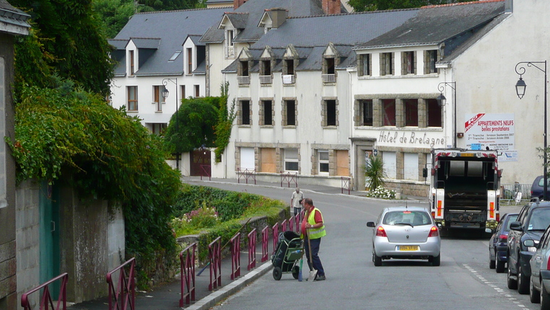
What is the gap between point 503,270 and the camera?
24.5 m

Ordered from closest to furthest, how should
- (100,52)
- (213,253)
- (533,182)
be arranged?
(213,253)
(100,52)
(533,182)

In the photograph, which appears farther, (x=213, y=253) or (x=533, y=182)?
(x=533, y=182)

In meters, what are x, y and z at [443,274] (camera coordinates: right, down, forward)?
(3.99, 2.83, 23.81)

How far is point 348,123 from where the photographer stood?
6134 cm

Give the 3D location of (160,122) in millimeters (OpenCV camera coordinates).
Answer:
(-8755, -2521, 77928)

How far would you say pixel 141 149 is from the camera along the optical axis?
1850 cm

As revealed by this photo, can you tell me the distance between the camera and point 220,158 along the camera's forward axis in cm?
7040

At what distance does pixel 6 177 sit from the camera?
43.4ft

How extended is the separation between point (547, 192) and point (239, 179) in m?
26.6

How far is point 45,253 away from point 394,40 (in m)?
44.8

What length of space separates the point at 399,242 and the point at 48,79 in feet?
34.6

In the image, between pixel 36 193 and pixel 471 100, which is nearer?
pixel 36 193

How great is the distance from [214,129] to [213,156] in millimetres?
1870

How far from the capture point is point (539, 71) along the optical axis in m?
54.9

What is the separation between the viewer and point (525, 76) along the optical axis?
5441 centimetres

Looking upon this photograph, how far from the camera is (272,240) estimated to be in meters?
34.0

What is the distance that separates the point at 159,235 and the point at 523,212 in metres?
7.78

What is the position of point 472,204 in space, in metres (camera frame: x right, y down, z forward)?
(7.27, 1.82, 36.81)

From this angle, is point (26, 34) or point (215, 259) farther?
point (215, 259)

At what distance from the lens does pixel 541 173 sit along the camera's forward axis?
54161mm

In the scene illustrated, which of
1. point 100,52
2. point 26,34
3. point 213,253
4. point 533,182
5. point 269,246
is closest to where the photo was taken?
point 26,34

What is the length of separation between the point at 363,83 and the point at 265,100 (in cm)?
902
